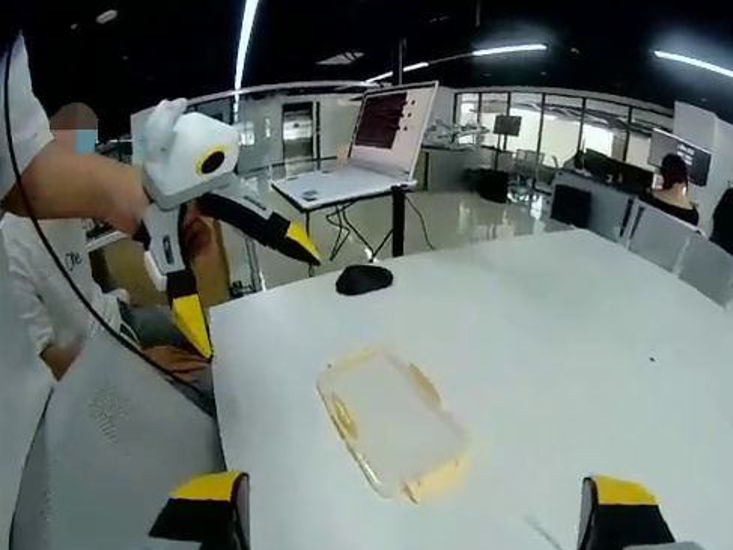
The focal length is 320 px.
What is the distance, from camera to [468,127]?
5020 millimetres

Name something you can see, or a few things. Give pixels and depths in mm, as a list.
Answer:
- laptop (378, 143): 770 mm
- container (390, 424): 300 mm
- dark mouse (364, 282): 546 mm

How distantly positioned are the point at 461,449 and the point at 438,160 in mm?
5081

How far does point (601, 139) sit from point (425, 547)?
634.7 cm

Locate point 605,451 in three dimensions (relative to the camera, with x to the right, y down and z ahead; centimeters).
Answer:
(25.4, 18.2, 22.7)

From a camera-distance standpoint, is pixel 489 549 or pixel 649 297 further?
pixel 649 297

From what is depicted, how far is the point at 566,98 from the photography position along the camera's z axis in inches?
175.21

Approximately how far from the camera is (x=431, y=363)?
0.38 metres

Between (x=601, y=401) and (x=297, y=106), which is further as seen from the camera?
(x=297, y=106)

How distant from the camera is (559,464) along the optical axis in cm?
22.8

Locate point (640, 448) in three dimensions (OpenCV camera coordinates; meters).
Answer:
(0.309, 0.187, 0.217)

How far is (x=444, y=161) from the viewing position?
484.2 cm

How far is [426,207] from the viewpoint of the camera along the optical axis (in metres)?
4.15

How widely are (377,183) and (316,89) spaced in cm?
599.0

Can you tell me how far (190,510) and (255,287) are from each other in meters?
1.95

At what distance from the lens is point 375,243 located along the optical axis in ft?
9.40

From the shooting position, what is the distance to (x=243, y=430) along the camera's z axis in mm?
295

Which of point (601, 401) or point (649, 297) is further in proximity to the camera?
point (649, 297)
